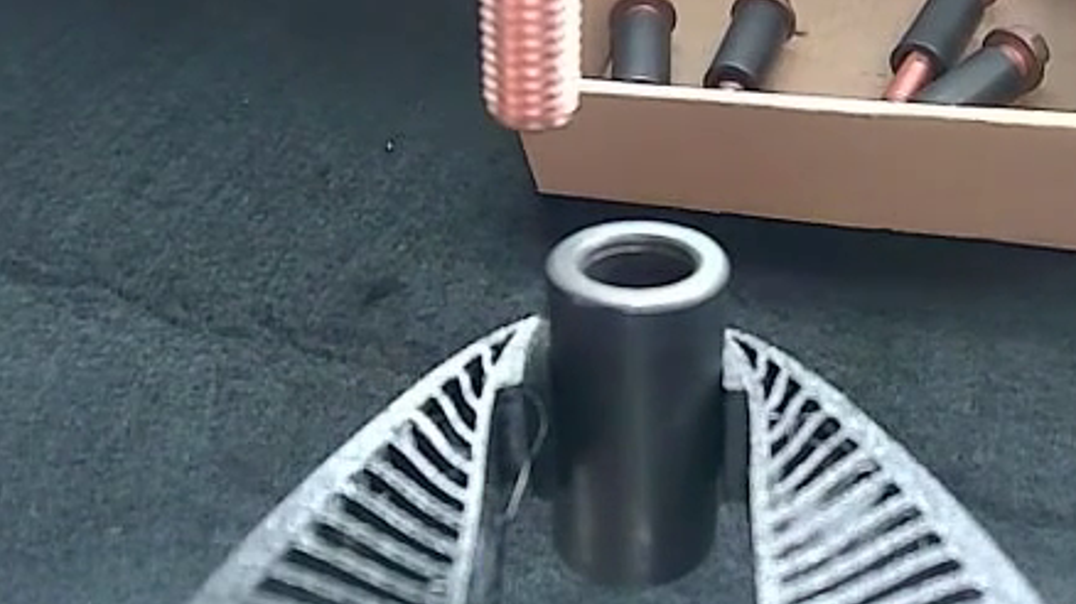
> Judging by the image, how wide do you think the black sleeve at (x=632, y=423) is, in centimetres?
approximately 1.9cm
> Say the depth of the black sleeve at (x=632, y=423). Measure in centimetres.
approximately 11.7cm
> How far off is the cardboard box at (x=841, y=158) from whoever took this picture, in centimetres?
approximately 27.7cm
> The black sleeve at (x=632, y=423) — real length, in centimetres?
approximately 4.0cm
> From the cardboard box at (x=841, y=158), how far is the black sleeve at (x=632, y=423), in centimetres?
approximately 16.9cm
